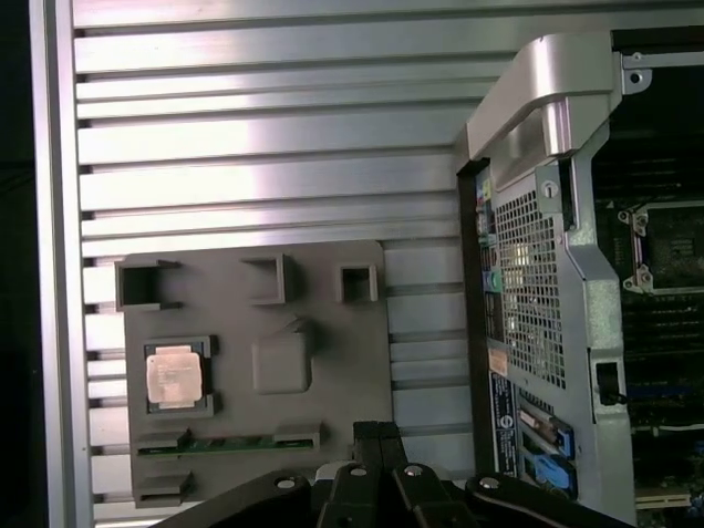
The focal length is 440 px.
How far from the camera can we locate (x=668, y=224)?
0.355 metres

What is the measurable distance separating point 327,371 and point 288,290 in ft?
0.250

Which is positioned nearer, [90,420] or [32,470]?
[90,420]

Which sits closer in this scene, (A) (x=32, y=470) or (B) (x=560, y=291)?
(B) (x=560, y=291)

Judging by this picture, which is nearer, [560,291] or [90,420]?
[560,291]

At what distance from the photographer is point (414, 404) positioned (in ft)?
1.210

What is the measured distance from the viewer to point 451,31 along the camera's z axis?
0.384m

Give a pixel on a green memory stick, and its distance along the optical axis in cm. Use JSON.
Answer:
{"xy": [230, 444], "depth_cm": 34.8}

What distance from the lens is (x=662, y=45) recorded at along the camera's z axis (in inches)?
8.25

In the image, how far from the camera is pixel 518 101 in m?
0.230

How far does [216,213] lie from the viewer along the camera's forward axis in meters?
0.374

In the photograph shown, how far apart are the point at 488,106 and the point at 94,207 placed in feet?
1.067

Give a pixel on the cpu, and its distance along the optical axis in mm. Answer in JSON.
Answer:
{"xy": [174, 376], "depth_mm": 346}

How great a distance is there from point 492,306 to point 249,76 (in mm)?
279

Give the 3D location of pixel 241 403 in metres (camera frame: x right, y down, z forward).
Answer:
(-0.091, 0.115, 0.361)

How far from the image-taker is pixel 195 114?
1.239ft

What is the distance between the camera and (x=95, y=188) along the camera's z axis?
37.4 cm

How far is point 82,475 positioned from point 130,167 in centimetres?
26.4

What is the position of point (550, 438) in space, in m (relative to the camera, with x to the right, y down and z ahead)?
(0.127, 0.112, 0.279)
